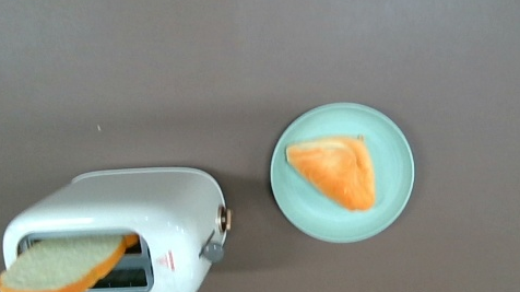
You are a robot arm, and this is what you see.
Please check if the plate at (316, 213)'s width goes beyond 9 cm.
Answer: yes
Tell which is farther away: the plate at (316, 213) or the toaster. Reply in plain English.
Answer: Comparing how far the plate at (316, 213) and the toaster are from the camera, the farther is the plate.
